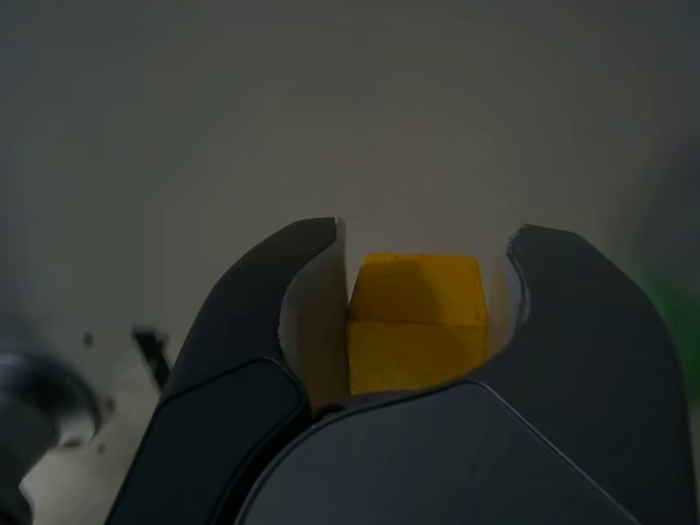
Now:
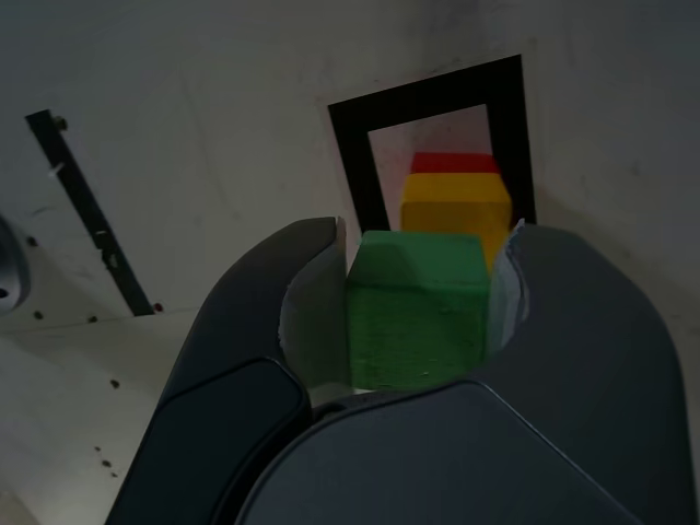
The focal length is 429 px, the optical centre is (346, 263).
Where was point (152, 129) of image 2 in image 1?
hidden
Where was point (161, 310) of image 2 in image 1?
hidden
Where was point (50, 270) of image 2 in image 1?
[123, 424]
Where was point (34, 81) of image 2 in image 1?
[147, 314]
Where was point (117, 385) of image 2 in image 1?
hidden
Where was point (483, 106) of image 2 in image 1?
hidden
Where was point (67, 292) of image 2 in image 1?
[134, 440]
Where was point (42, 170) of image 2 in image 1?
[135, 365]
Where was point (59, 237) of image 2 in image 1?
[138, 407]
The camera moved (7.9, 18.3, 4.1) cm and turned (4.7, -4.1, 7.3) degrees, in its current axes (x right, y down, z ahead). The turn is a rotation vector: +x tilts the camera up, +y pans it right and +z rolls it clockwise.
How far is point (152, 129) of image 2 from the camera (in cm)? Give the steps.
In image 1: hidden, so can't triangulate
Depth by eye ≈ 25.2 cm
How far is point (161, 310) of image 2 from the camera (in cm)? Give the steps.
In image 1: hidden, so can't triangulate
Depth by eye ≈ 31.4 cm
